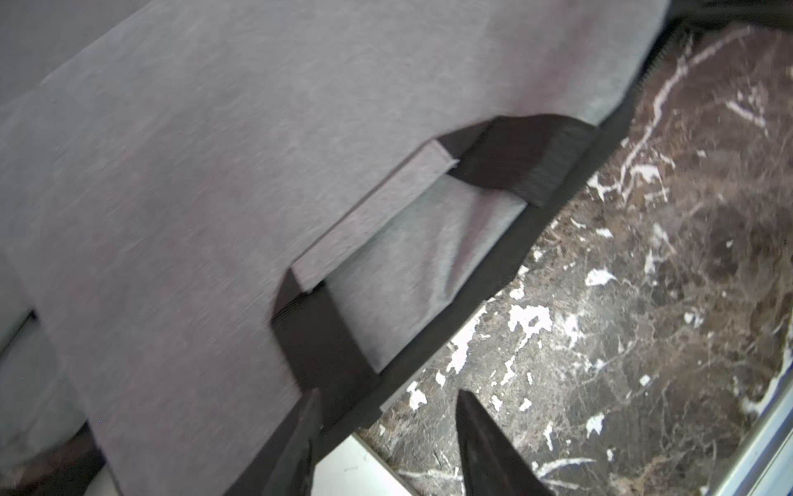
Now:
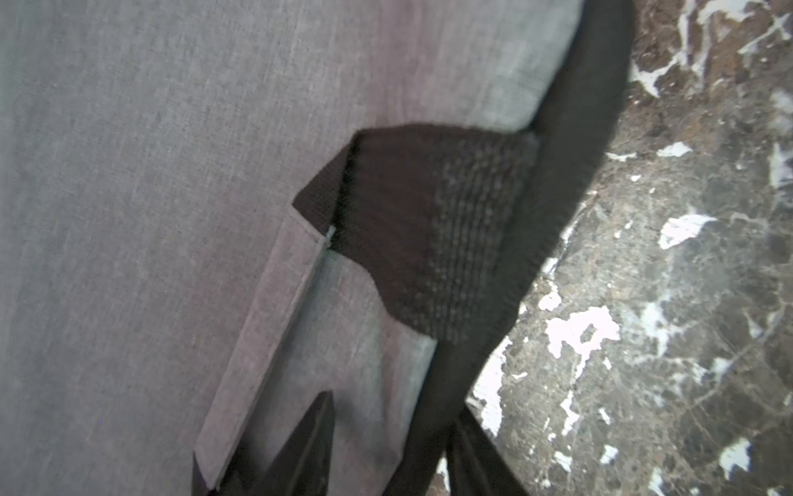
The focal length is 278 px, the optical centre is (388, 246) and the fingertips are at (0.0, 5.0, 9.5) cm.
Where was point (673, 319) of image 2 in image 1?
[582, 328]
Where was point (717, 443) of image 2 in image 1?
[587, 413]
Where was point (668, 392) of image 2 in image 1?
[569, 372]
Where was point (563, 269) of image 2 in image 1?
[530, 276]
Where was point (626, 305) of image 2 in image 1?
[559, 311]
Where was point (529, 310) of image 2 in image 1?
[503, 294]
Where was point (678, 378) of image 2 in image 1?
[576, 365]
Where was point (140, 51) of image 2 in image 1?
[353, 20]
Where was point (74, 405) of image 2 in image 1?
[183, 211]
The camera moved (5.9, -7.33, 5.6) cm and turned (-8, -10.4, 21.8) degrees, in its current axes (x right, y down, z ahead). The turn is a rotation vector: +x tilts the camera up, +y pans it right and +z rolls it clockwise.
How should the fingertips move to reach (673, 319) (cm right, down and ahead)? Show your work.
In image 1: (582, 328)
Lens distortion: small
Without the rotation = (582, 328) rotated by (8, 10.4, -21.8) degrees = (677, 199)
Shift in y = 199 - 319 = -120 px
Pixels from centre = 199 - 246 = -47 px
Depth = (focal length * move down - pixels from centre * move ahead) / shift = (278 * (-7.33) - (-47) * 5.6) / (-120) = (-2037.74 - (-263.2)) / (-120) = -1774.54 / (-120) = 14.8 cm
Right of the camera ~ 15.3 cm
Down from the camera ~ 3.6 cm
From the fingertips = (right, down, depth) - fingertips = (15.3, 3.6, 14.8) - (0.0, 5.0, 9.5) = (15.3, -1.4, 5.3) cm
Would the fingertips close on that exact spot? no
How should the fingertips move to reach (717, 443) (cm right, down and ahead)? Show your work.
In image 1: (587, 413)
Lens distortion: small
Without the rotation = (587, 413) rotated by (8, 10.4, -21.8) degrees = (710, 286)
Shift in y = 286 - 443 = -157 px
Pixels from centre = 286 - 246 = 40 px
Depth = (focal length * move down - pixels from centre * move ahead) / shift = (278 * (-7.33) - 40 * 5.6) / (-157) = (-2037.74 - 224) / (-157) = -2261.74 / (-157) = 14.4 cm
Right of the camera ~ 17.1 cm
Down from the camera ~ 9.6 cm
From the fingertips = (right, down, depth) - fingertips = (17.1, 9.6, 14.4) - (0.0, 5.0, 9.5) = (17.1, 4.6, 4.9) cm
Would the fingertips close on that exact spot? no
